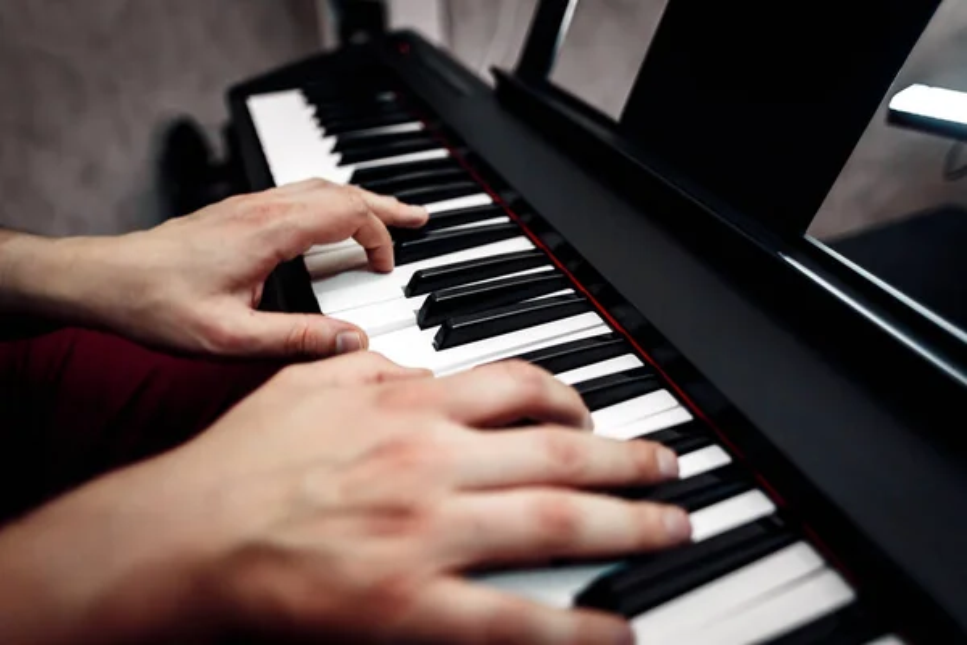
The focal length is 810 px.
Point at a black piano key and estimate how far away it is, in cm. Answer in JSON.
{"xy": [684, 568], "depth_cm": 32.9}
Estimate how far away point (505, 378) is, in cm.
34.8
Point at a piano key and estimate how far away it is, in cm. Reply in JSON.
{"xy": [585, 574], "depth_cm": 32.2}
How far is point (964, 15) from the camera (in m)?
0.44
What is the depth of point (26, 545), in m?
0.32
